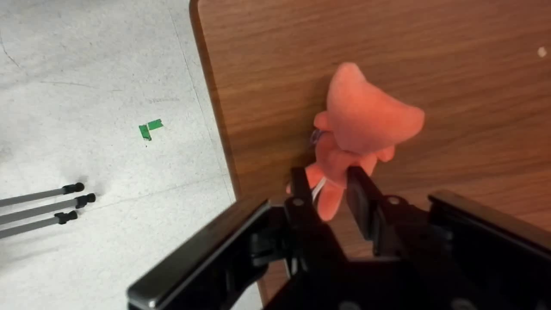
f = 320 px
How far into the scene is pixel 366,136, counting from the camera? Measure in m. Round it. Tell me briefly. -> From the viewpoint of this photo, pixel 366,136 is 0.16 m away.
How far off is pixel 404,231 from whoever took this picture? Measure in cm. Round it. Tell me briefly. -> Pixel 404,231 lies at roughly 10 cm from the camera.
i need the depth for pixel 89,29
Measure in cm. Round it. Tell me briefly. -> Relative to the camera, pixel 89,29 sits at a depth of 94 cm.
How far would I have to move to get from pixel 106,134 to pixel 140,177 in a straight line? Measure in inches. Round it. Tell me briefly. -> The direct distance between pixel 106,134 and pixel 140,177 works out to 7 in.
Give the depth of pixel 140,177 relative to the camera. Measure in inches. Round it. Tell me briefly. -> The z-distance from the camera to pixel 140,177 is 43 in.
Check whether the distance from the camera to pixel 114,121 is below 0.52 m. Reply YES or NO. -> NO
